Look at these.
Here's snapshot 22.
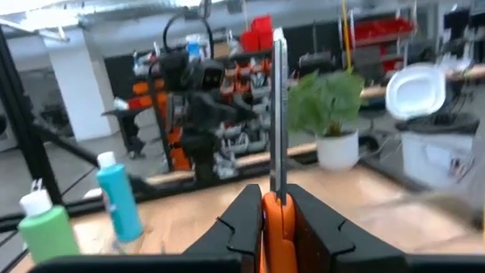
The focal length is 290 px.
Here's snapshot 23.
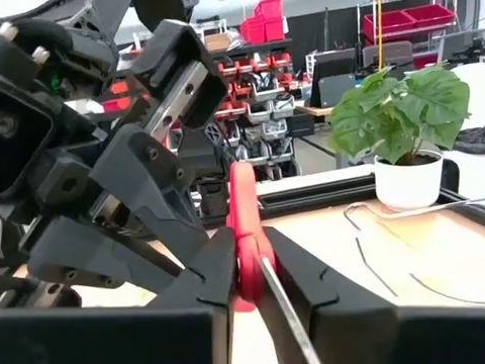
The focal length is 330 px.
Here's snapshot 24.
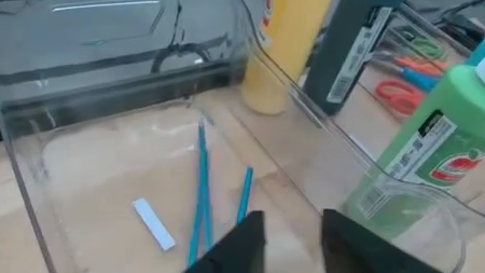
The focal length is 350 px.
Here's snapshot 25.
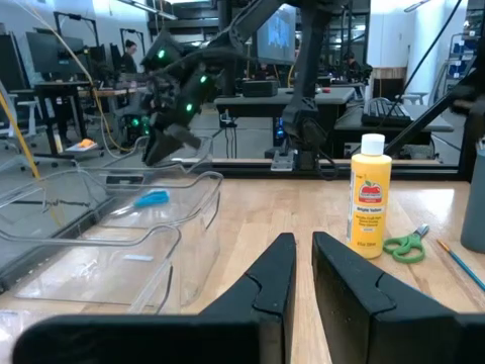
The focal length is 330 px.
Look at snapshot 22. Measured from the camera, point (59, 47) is 4.67m away.
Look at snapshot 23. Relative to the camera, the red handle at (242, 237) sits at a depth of 0.09m.
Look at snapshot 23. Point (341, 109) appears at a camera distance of 0.52m.
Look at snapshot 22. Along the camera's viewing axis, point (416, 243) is 0.38m out.
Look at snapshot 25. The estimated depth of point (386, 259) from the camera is 0.43m.
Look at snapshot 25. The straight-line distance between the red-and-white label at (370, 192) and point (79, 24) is 5.35m.
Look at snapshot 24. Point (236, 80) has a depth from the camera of 0.36m.
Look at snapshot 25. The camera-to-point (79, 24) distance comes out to 4.67m.
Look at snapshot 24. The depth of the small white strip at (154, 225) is 0.25m.
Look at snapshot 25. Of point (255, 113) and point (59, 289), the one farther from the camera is point (255, 113).
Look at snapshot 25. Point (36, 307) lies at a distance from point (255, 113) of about 0.92m.
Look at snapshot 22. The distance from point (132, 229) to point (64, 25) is 5.22m.
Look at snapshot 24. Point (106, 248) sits 0.23m from the camera.
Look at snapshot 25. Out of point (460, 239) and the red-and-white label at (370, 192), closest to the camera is the red-and-white label at (370, 192).
